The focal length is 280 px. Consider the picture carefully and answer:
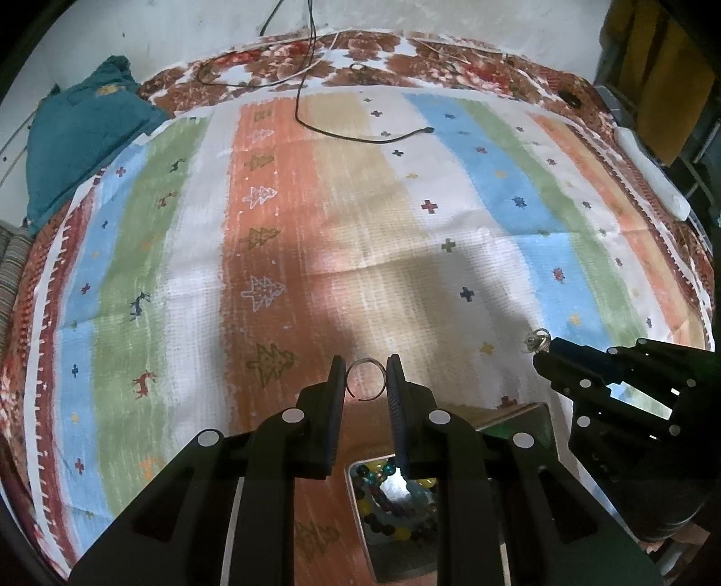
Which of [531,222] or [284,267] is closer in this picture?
[284,267]

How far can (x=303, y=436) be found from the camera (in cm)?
7.0

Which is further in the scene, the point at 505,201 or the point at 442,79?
the point at 442,79

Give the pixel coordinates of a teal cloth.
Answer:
[85, 131]

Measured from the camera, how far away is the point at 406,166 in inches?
13.04

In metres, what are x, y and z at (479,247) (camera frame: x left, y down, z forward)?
(-0.123, -0.054, 0.278)

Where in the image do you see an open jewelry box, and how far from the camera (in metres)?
[396, 495], 0.168 metres

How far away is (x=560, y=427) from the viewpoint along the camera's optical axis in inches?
7.68

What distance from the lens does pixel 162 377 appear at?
0.193 m

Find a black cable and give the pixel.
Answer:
(360, 140)

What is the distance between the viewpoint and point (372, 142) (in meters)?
0.350

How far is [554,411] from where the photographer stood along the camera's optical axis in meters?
0.203

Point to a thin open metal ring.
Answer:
(366, 378)

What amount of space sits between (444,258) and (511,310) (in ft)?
0.285

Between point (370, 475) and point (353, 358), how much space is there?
0.096m

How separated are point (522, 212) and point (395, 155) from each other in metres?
0.188

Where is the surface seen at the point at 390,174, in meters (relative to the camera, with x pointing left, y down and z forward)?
(-0.032, -0.154, 0.322)

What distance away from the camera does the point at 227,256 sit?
250 mm

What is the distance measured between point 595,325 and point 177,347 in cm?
45.5

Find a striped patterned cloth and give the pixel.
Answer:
(361, 226)

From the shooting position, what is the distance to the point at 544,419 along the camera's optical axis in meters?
0.146

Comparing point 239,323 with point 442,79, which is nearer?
point 239,323
